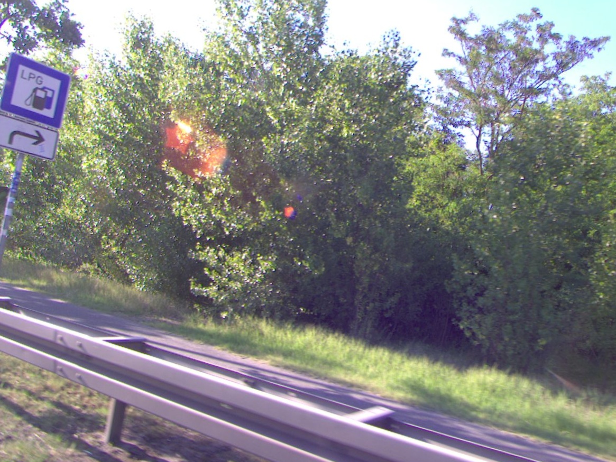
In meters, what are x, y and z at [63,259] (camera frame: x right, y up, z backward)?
(-8.03, -0.94, -18.28)

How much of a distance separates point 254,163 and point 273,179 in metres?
0.73

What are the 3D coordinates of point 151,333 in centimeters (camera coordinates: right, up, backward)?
(-253, -163, -877)

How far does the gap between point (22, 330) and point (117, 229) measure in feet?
25.4

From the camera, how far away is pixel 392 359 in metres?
7.99

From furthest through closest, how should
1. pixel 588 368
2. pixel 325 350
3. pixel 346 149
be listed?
pixel 588 368, pixel 346 149, pixel 325 350

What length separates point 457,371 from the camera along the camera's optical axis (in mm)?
8021

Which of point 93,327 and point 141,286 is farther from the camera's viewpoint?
point 141,286

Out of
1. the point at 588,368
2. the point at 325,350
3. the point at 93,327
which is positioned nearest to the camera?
the point at 325,350

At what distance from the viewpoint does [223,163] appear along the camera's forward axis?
10.7m

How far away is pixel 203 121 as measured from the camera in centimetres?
1130

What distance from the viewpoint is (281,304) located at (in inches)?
433

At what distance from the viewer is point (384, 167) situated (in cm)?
996

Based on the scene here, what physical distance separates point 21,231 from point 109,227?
10405mm

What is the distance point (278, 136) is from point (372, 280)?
12.7 feet

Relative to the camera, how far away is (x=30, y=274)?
16027 mm

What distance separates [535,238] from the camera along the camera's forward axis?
818cm

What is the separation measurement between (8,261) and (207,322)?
1193 centimetres

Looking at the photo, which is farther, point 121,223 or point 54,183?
point 54,183

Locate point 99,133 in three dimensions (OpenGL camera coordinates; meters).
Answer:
(-5.16, 2.32, -13.96)

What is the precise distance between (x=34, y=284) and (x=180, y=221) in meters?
4.16

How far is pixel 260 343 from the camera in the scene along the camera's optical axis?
844 cm

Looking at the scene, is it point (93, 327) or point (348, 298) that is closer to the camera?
point (93, 327)
